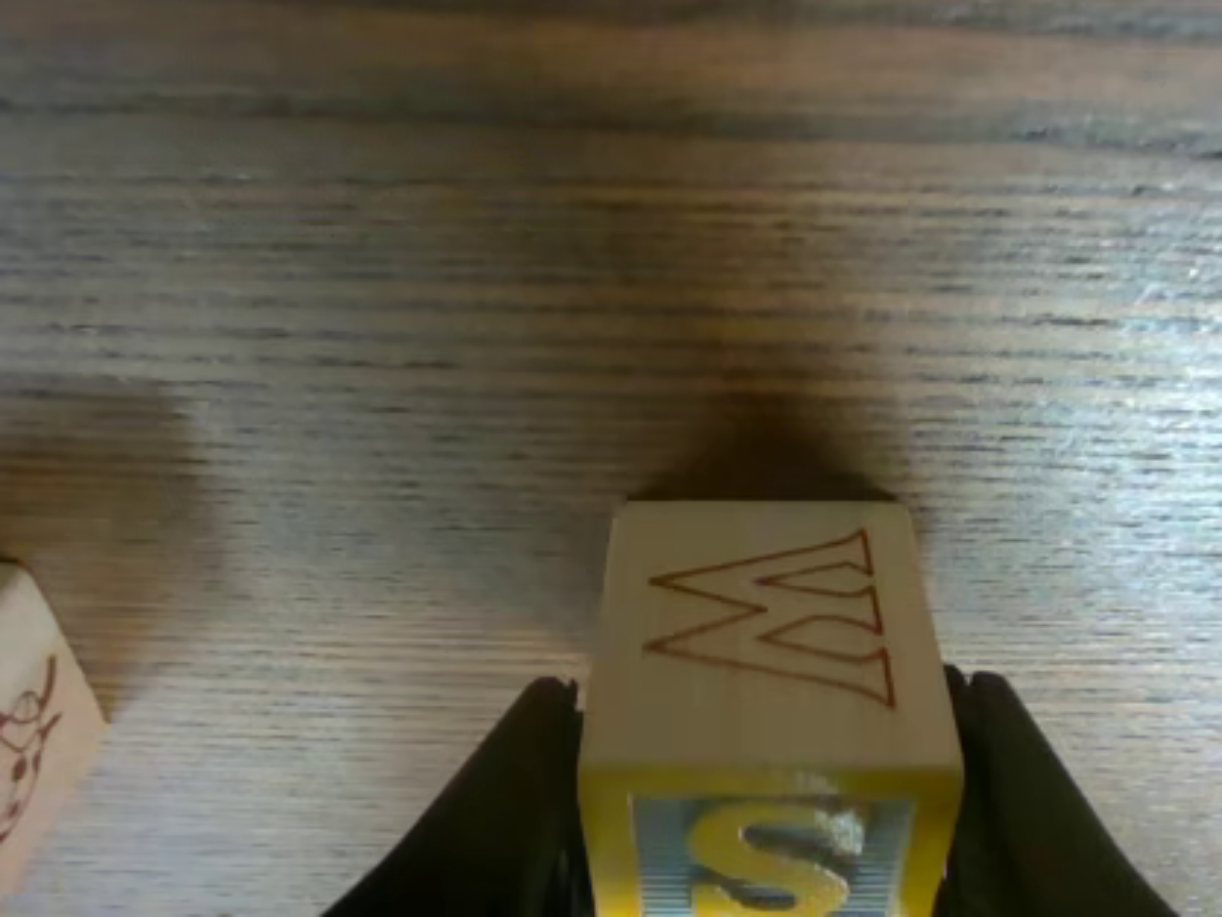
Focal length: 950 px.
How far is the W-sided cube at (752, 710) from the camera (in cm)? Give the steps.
Real span: about 2.8 cm
Edges: (587, 710), (950, 710)
Span in pixels = 950 - 587 = 363 px
Distance = focal length * real span / span in pixels = 950 * 2.8 / 363 = 7.3 cm
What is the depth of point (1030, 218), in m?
0.08
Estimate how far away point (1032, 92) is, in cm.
7.2
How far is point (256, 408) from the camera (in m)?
0.09
